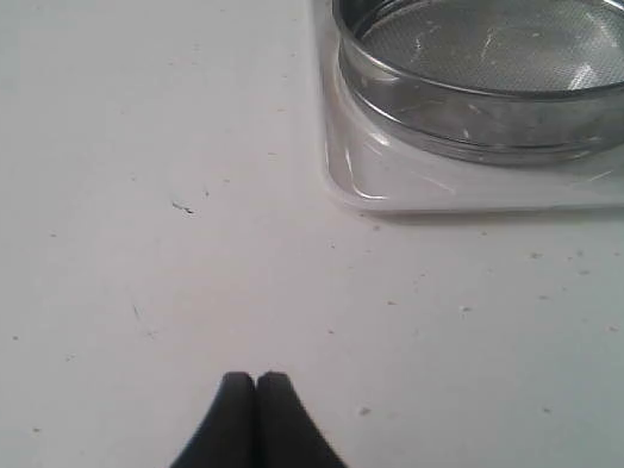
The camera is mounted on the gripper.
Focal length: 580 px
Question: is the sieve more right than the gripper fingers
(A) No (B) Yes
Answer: (B) Yes

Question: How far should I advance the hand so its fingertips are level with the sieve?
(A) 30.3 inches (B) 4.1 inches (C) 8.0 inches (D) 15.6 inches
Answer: (C) 8.0 inches

